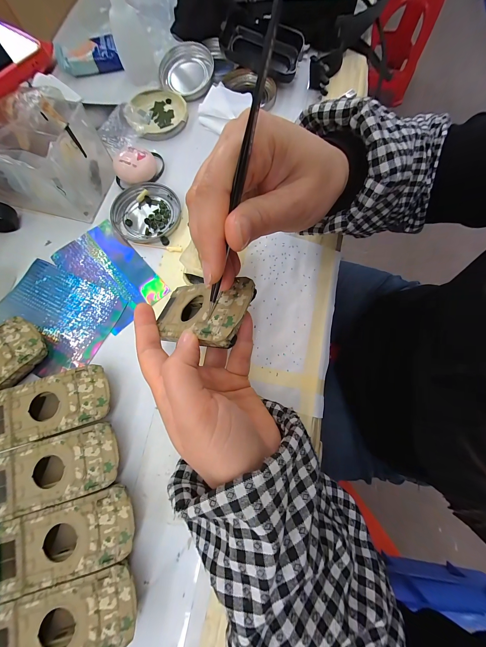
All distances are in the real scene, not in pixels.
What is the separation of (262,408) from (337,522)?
0.313 feet

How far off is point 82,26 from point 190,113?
11.09 inches

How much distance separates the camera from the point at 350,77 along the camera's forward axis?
12.64 inches

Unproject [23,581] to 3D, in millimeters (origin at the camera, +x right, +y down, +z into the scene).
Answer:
(-161, 189, 168)

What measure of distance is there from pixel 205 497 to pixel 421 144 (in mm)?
338

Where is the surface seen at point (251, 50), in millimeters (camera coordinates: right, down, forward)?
(12, -387, 316)

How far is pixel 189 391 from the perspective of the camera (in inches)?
4.68

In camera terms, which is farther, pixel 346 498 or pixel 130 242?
pixel 130 242

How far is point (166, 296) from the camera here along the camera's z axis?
0.247m

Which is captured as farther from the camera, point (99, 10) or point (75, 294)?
point (99, 10)

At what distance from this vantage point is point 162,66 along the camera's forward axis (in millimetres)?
325

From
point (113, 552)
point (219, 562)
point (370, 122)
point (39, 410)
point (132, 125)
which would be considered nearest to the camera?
point (219, 562)

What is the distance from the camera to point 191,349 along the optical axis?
13.4 centimetres

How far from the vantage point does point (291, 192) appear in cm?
12.4

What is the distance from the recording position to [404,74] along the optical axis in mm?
1343

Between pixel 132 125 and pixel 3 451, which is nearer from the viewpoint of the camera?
pixel 3 451

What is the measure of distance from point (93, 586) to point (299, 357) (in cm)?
23.8

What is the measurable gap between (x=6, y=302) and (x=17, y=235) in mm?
84

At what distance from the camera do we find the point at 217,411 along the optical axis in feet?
0.391

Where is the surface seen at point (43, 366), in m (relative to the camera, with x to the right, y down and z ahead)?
(-0.203, 0.043, 0.231)

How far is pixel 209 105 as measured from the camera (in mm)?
301

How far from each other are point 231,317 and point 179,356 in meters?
0.038

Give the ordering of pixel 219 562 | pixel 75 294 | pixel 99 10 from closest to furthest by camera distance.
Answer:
pixel 219 562 → pixel 75 294 → pixel 99 10
